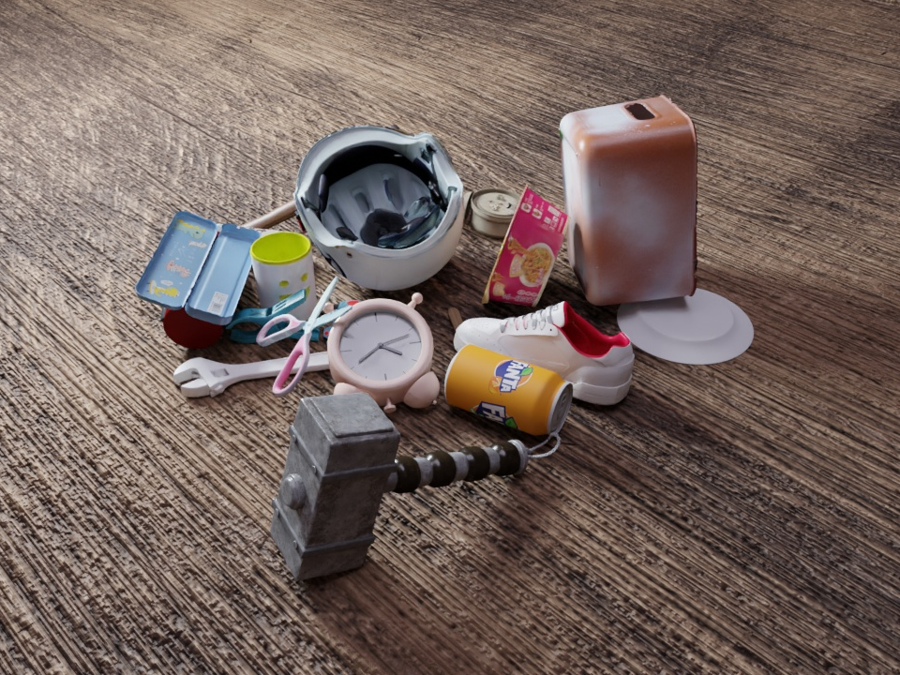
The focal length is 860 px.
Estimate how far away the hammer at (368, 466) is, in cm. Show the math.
Edges: (293, 576), (523, 442)
Physical size across the view ≈ 28.1 cm
Size in the image = √((523 − 293)² + (576 − 442)²) = 266 px
Distance = focal length × physical size ÷ size in the image = 860 × 28.1 ÷ 266 = 90.8 cm
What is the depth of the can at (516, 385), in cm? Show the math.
Edges: (446, 370), (569, 411)
Physical size across the view ≈ 15.6 cm
Size in the image = √((569 − 446)² + (411 − 370)²) = 130 px
Distance = focal length × physical size ÷ size in the image = 860 × 15.6 ÷ 130 = 103.2 cm
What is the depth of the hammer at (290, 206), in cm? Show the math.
Edges: (253, 229), (400, 130)
Physical size across the view ≈ 28.6 cm
Size in the image = √((400 − 253)² + (229 − 130)²) = 177 px
Distance = focal length × physical size ÷ size in the image = 860 × 28.6 ÷ 177 = 139.0 cm
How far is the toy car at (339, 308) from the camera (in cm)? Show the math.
Edges: (356, 299), (321, 339)
Physical size across the view ≈ 7.3 cm
Size in the image = √((356 − 321)² + (339 − 299)²) = 53 px
Distance = focal length × physical size ÷ size in the image = 860 × 7.3 ÷ 53 = 118.5 cm
